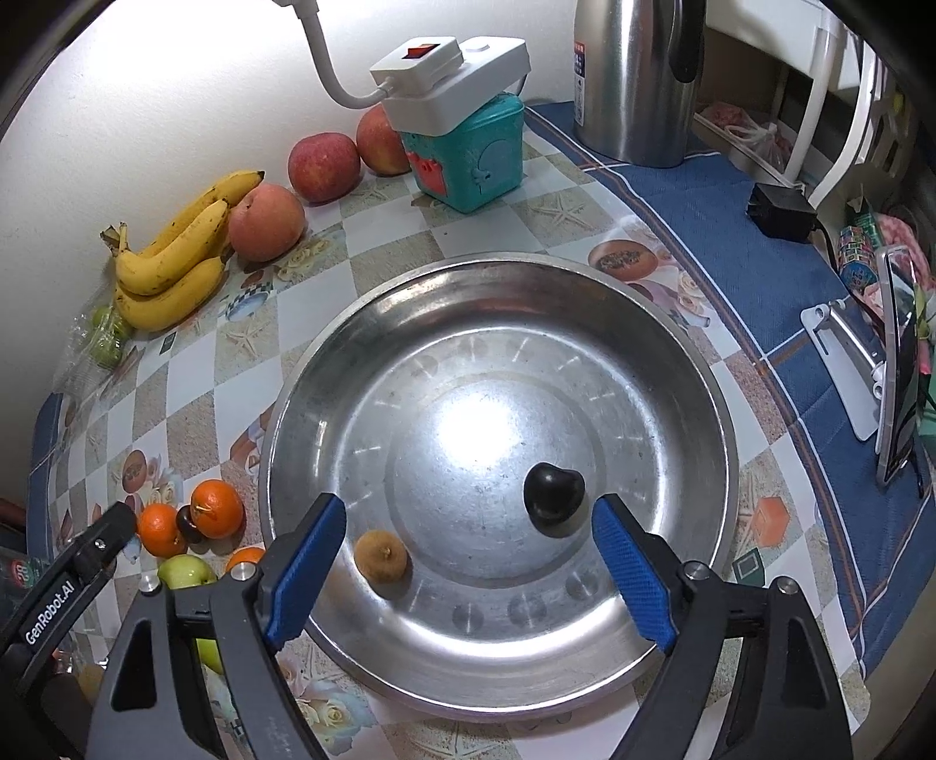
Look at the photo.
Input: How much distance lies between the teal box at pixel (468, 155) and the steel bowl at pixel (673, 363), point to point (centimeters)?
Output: 19.1
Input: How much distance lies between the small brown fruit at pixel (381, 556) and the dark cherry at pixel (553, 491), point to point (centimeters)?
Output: 8.5
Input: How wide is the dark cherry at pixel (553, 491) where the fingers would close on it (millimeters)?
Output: 30
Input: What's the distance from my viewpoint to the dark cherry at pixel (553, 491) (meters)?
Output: 0.153
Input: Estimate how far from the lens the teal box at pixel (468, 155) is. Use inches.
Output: 8.2
